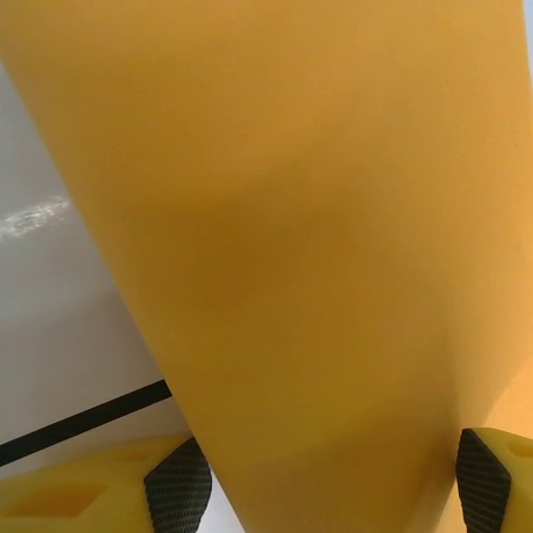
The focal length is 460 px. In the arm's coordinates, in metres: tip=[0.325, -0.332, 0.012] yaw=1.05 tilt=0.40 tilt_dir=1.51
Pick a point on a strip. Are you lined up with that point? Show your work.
Strip: at (88, 420)
Going straight down, the gripper lands at: (329, 447)
Offset right in the picture ≈ -0.043 m
Offset up in the picture ≈ 0.013 m
Picture right, in the arm's axes = (cos(yaw), sin(yaw)) = (cos(1.05), sin(1.05)) = (0.498, 0.867)
Picture up, in the arm's axes = (-sin(yaw), cos(yaw)) = (-0.867, 0.498)
Move = offset right × picture right + offset up × picture up = -0.043 × (0.498, 0.867) + 0.013 × (-0.867, 0.498) = (-0.033, -0.031) m
New position = tip + move = (0.325, -0.332) + (-0.033, -0.031) = (0.292, -0.363) m
Distance to move = √((-0.033)² + (-0.031)²) = 0.045 m
Lined up (within 0.02 m)? 0.045 ≥ 0.02, so no
